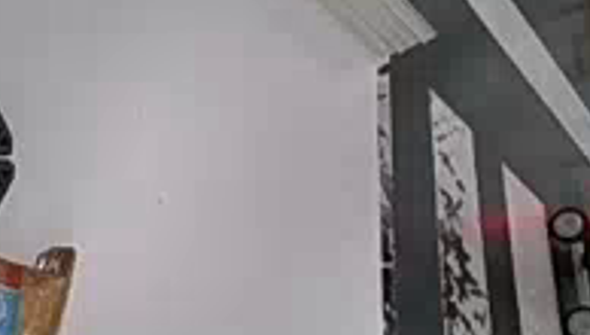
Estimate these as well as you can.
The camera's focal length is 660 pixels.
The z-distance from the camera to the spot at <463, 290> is 2.50 m.
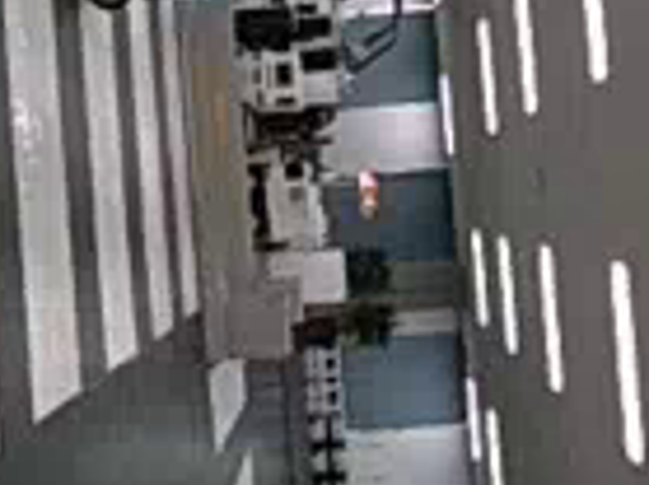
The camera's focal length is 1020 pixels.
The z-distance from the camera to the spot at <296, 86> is 9.42 m.
